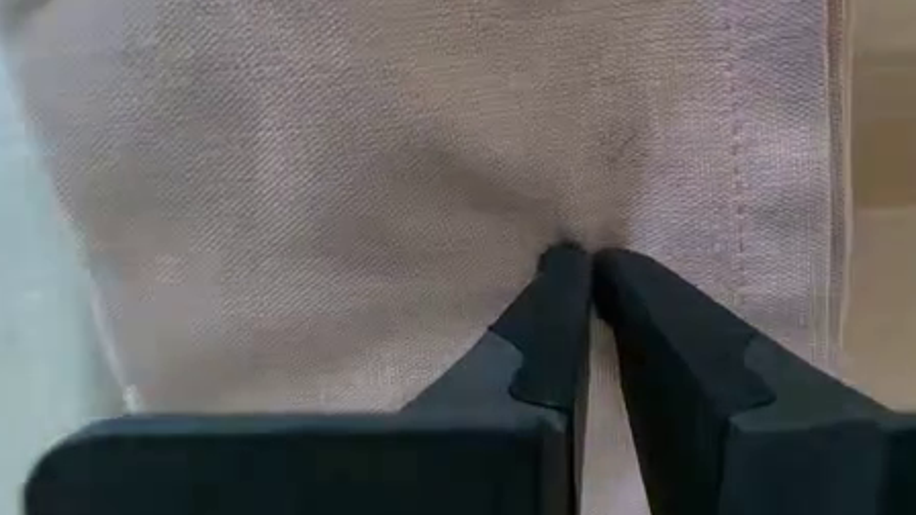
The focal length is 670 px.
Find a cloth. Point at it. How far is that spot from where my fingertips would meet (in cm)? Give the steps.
Where the fingertips would meet: at (614, 280), depth ≈ 10.9 cm
Cloth: at (422, 33), depth ≈ 11.4 cm
Forward = object depth - fingertip depth = 11.4 - 10.9 = 0.5 cm
Right of the fingertips ≈ -3.2 cm
Down from the fingertips ≈ -4.1 cm
Straight-line distance = √(forward² + right² + down²) = √(0.5² + (-3.2)² + (-4.1)²) = 5.2 cm
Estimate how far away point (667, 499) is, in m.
0.077
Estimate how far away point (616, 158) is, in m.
0.117
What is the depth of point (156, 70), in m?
0.113
